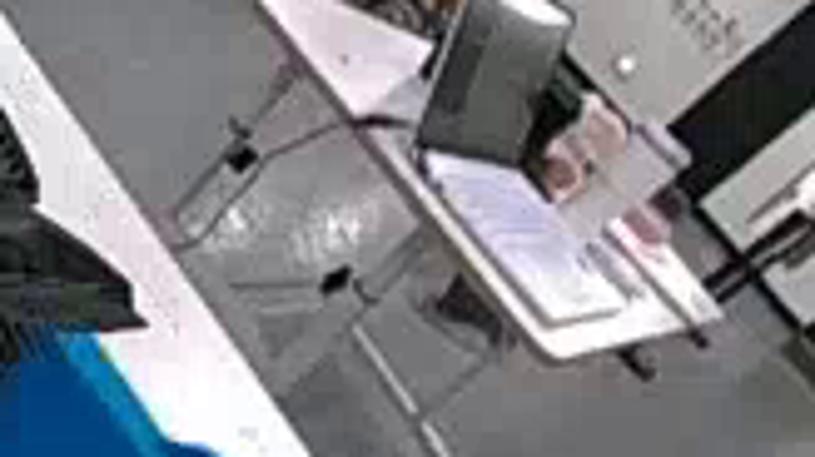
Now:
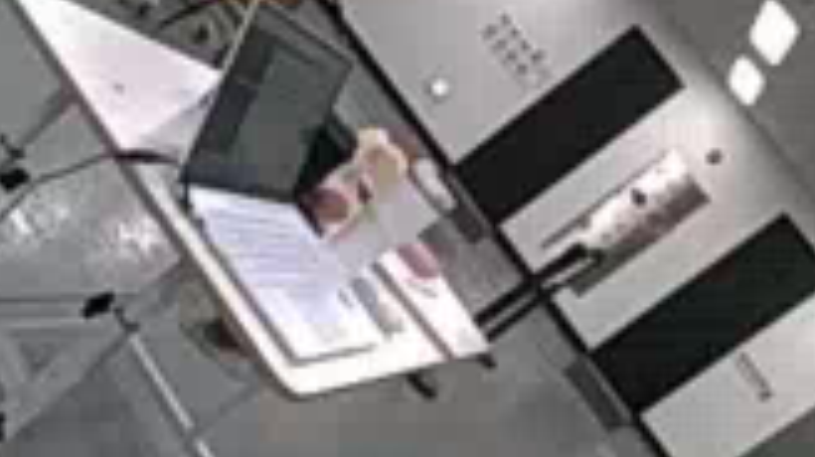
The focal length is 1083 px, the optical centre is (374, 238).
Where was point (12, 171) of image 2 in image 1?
[241, 151]
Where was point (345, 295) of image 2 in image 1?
[582, 260]
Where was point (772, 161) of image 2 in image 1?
out of view
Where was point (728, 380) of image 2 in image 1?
out of view
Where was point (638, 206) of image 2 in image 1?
out of view
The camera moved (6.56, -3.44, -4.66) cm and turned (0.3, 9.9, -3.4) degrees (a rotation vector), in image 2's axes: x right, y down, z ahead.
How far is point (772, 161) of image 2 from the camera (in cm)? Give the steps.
In image 1: out of view, so can't triangulate
Depth by eye ~ 885.0 cm
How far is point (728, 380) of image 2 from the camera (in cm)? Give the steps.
In image 1: out of view, so can't triangulate
Depth by eye ~ 932.6 cm
